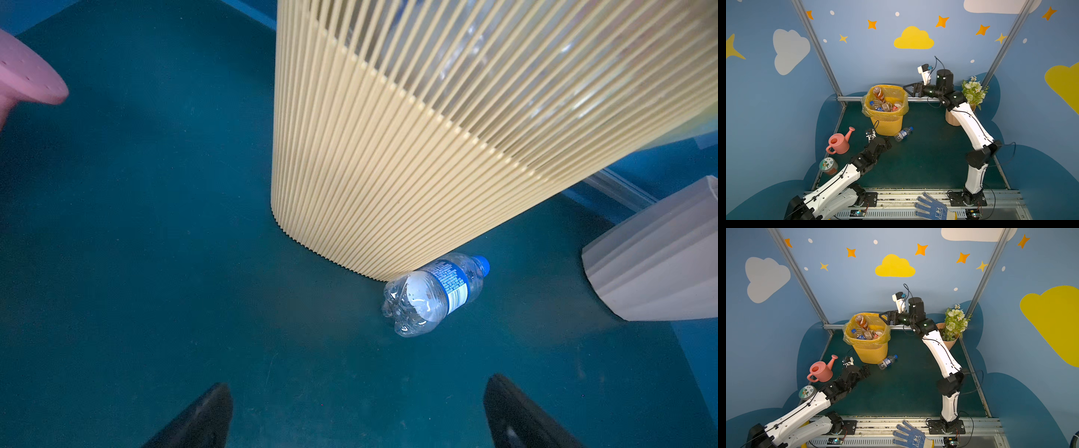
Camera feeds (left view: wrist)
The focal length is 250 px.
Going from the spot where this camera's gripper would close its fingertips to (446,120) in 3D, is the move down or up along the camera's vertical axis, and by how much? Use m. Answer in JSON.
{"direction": "up", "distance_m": 0.109}

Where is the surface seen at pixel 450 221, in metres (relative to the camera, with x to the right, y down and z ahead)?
(0.072, -0.017, 0.186)

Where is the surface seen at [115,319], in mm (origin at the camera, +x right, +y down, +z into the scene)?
(-188, 53, 199)

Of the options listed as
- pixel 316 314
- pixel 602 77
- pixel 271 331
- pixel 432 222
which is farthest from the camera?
pixel 316 314

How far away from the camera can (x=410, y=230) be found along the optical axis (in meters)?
0.208

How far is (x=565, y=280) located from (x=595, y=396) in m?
0.174

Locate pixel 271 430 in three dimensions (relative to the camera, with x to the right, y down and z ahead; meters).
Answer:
(-0.068, 0.141, 0.208)

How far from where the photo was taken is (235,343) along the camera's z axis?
0.732ft

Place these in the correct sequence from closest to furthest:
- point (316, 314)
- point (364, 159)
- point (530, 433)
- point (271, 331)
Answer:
point (530, 433) → point (364, 159) → point (271, 331) → point (316, 314)

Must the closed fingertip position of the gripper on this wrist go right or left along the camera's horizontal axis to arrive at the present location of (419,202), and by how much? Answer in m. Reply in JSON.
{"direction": "right", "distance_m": 0.047}

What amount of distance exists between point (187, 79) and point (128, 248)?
22.1 cm

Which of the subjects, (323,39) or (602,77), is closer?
(602,77)

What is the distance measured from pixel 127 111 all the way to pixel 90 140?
0.161 ft

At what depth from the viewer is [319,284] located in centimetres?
27.5

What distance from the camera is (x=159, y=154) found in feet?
0.869

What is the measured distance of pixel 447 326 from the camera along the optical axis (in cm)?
31.7

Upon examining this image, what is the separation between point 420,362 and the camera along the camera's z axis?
283 millimetres

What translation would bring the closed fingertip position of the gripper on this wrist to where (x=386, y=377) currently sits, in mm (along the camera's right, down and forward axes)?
(35, 76, 167)

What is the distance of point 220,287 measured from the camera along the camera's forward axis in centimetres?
23.7

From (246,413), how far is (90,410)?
0.104 meters

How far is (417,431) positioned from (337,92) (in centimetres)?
28.5

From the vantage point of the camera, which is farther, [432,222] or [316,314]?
[316,314]

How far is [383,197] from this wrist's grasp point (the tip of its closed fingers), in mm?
125

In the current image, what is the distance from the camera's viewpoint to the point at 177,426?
73 mm

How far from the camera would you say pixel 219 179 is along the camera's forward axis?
28.0cm

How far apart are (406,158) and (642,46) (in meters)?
0.093
